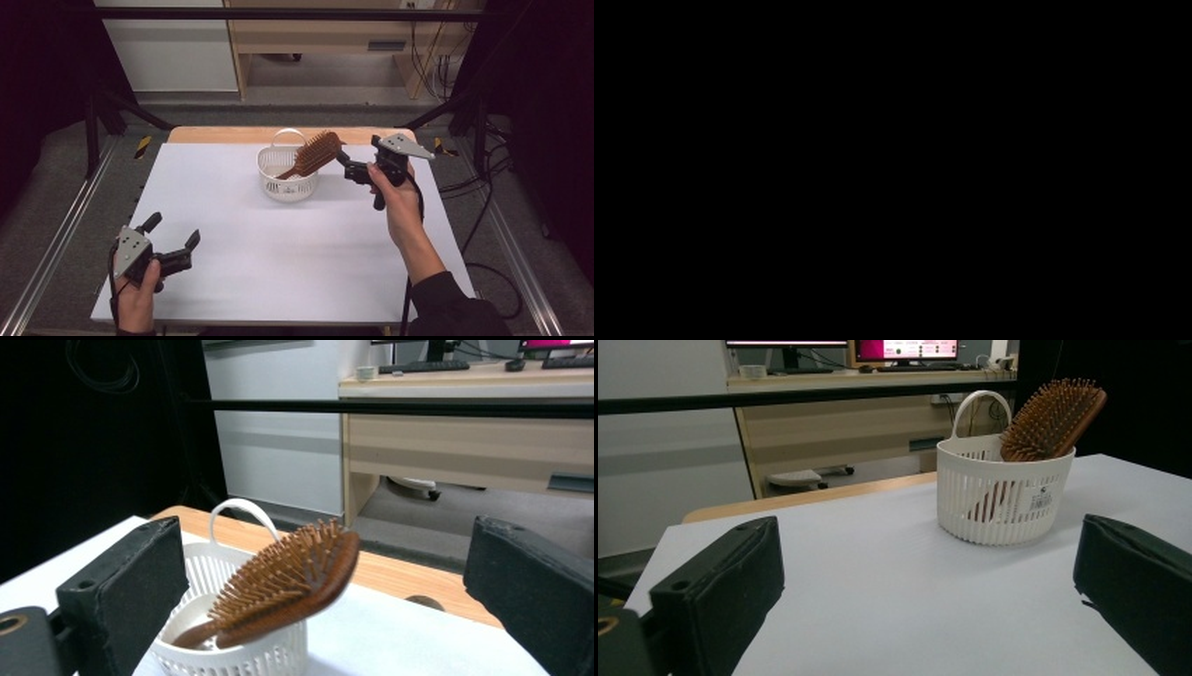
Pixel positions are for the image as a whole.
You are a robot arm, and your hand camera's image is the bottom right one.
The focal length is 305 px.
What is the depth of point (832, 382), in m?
1.310
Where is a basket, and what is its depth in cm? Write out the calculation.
Pixel: (989, 508)
Opposite edges: (938, 443), (1058, 510)
Span in the image = √((1058 − 938)² + (510 − 443)²) = 137 px
True span ≈ 15.7 cm
Distance from the camera = focal length × true span ÷ span in the image = 305 × 15.7 ÷ 137 = 35.0 cm
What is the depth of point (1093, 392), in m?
0.352
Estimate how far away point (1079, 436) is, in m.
0.343
